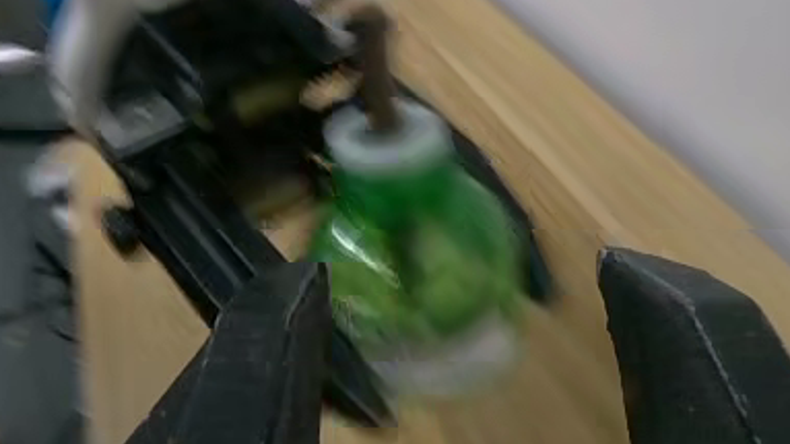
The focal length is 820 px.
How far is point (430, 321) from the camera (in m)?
0.16
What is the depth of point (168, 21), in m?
0.18
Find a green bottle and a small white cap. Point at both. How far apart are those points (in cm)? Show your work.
Green bottle: pixel (419, 246), depth ≈ 15.7 cm
Small white cap: pixel (423, 143), depth ≈ 15.4 cm
Offset in the image plane ≈ 2.0 cm
Depth offset = 15.7 − 15.4 = 0.3 cm
Straight-line distance = √(offset in the image plane² + depth offset²) = √(2.0² + 0.3²) = 2.0 cm
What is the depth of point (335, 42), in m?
0.18
